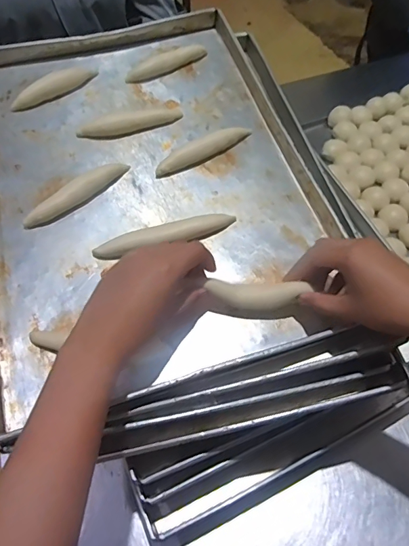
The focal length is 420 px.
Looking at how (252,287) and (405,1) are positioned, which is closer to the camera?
(252,287)

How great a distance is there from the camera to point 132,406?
377 millimetres

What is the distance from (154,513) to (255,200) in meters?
0.374

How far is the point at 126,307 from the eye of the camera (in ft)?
1.096

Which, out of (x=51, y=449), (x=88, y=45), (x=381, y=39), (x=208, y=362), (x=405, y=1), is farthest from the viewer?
(x=381, y=39)

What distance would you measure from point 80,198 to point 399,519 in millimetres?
534

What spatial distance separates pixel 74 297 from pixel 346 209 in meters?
0.374

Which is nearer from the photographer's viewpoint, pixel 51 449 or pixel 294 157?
pixel 51 449

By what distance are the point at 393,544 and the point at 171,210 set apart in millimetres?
464

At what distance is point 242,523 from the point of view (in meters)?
0.519

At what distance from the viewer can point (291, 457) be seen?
52.9 cm

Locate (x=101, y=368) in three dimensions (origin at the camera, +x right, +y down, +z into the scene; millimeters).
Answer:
(-75, 70, 310)

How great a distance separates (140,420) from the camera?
388 mm

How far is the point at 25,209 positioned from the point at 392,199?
0.630 m

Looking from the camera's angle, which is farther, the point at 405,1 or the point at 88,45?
the point at 405,1

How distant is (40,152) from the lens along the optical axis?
1.744ft

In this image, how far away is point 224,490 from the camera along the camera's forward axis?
0.515 meters

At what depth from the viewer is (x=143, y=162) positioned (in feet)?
1.721

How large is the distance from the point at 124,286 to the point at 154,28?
0.474m

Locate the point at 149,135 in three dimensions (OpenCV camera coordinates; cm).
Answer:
(-7.3, -18.3, 54.4)

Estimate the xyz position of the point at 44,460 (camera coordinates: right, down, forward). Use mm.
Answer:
(-99, 115, 264)

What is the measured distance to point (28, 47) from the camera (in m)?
0.589

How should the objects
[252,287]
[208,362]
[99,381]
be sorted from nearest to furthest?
[99,381] < [252,287] < [208,362]
